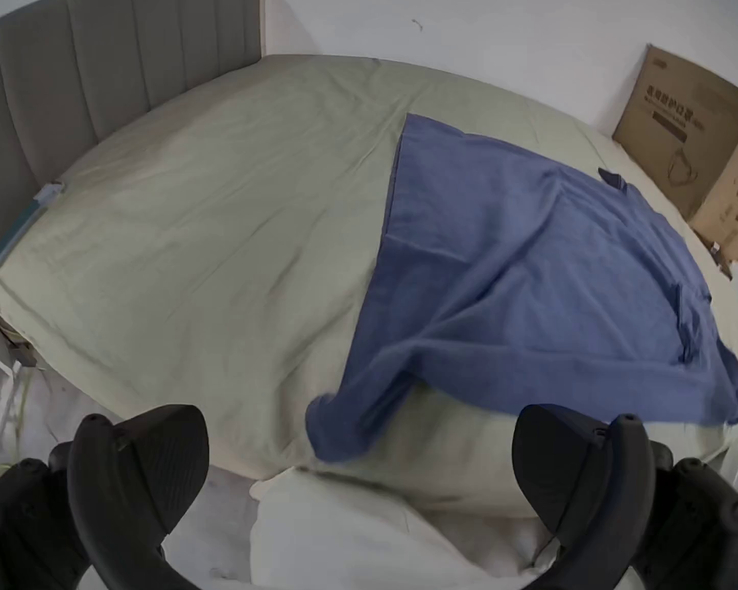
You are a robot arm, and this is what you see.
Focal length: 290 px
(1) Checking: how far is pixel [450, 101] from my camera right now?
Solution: The depth is 55.6 centimeters.
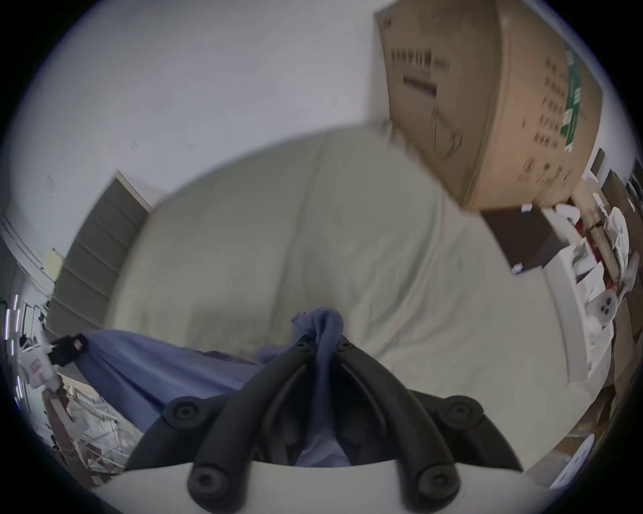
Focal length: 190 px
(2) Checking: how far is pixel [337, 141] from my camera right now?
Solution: The depth is 62.3 centimeters.
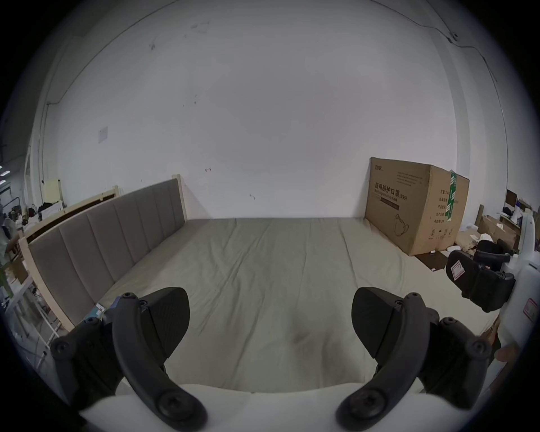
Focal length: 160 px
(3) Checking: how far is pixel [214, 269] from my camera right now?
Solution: The depth is 64.7 centimeters.
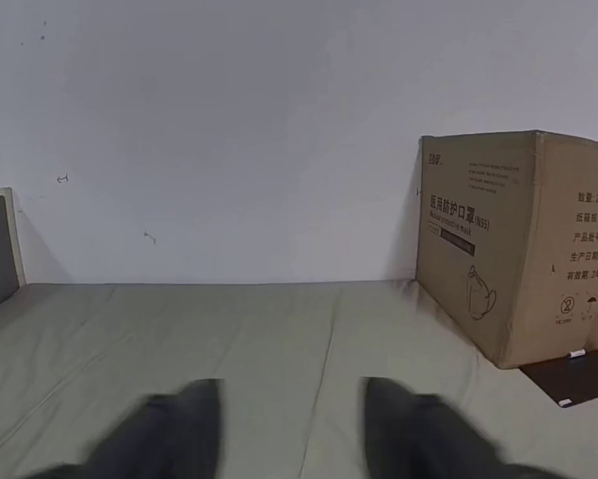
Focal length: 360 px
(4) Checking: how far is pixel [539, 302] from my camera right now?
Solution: The depth is 64.0 centimeters.
